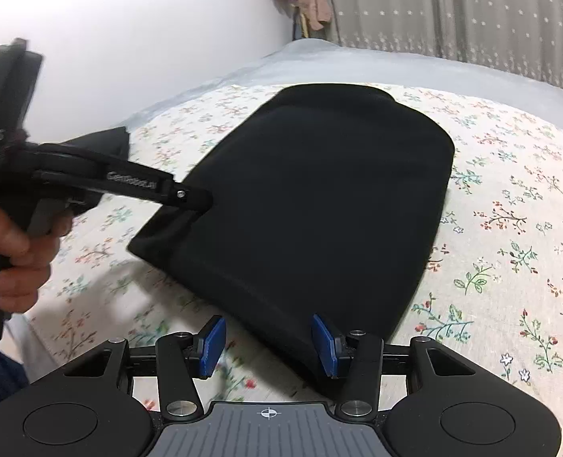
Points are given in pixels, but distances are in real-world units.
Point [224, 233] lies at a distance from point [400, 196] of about 5.6 inches.
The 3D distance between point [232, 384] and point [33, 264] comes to 6.2 inches.
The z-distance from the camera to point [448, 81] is 24.2 inches.
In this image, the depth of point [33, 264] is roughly 5.9 inches.
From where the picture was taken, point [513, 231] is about 7.6 inches away.
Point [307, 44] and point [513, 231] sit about 52.2 inches from each other.
